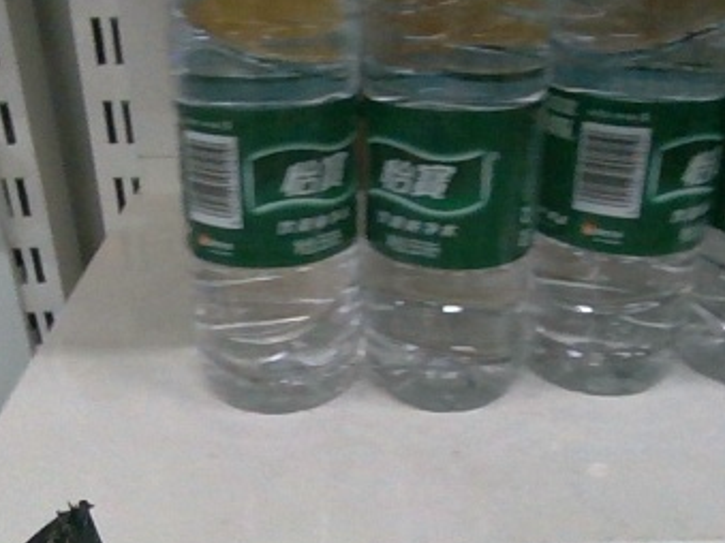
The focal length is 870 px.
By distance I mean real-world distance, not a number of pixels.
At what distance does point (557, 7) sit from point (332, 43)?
73 mm

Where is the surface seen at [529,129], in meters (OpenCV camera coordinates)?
(0.054, -0.046, 0.283)

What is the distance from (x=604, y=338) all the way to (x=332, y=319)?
10.3 cm

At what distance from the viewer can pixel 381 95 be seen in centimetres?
28.2

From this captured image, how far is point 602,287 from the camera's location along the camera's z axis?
31.4cm

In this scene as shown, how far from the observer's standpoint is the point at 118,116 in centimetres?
54.4

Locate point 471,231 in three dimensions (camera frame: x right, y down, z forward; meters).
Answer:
(0.036, -0.013, 0.287)

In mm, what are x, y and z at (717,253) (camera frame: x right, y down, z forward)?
(133, -7, 323)

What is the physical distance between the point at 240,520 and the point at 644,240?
167 millimetres

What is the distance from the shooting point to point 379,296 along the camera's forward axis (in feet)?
1.028

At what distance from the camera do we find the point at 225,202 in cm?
28.4

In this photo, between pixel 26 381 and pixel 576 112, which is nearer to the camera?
pixel 576 112

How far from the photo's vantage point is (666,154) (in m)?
0.287

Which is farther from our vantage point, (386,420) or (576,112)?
(386,420)

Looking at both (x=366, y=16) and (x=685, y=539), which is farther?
(x=366, y=16)

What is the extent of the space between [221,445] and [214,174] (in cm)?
9.7

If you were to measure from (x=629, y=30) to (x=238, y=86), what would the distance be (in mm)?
124

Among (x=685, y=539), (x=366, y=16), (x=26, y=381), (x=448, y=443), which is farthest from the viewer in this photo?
(x=26, y=381)

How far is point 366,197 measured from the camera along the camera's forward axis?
1.000ft

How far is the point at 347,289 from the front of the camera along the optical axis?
31.4 centimetres

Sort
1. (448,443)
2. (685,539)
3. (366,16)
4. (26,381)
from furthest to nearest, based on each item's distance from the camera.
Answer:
1. (26,381)
2. (448,443)
3. (366,16)
4. (685,539)

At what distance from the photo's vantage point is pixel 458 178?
0.917ft

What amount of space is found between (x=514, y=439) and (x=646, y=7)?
15.0 centimetres
